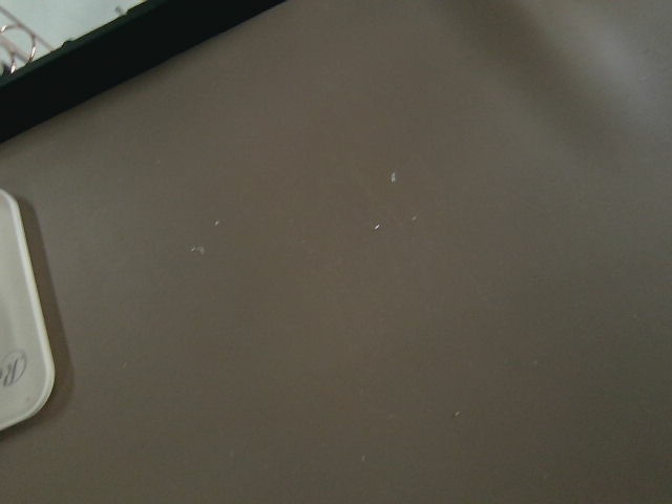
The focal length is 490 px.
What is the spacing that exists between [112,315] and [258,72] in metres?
0.24

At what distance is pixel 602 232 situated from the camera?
33.1 cm

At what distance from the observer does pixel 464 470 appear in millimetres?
311

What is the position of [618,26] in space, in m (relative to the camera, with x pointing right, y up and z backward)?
(0.215, 0.174, -0.369)

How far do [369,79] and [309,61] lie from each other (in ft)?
0.19

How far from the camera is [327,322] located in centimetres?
35.7

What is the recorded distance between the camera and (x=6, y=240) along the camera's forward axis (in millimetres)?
438

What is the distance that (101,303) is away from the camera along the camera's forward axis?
1.327ft

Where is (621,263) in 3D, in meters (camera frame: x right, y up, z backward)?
(0.189, -0.005, -0.323)

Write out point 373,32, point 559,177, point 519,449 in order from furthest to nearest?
point 373,32 → point 559,177 → point 519,449

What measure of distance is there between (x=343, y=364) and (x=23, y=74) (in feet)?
1.22

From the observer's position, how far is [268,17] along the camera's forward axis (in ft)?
1.47

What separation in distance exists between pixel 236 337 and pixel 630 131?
32.2 cm

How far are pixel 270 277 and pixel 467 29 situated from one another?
25.7cm

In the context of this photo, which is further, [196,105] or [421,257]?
[196,105]

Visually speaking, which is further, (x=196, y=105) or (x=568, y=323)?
(x=196, y=105)

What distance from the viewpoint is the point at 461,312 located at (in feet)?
1.11

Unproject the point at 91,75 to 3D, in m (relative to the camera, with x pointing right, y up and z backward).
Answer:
(-0.219, 0.161, -0.436)

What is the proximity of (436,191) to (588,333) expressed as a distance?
5.56 inches

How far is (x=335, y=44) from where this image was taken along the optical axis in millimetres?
423

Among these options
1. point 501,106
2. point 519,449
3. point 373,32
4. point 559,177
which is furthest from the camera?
point 373,32

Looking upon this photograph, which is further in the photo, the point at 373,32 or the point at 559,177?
the point at 373,32

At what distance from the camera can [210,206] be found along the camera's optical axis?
40.6 cm
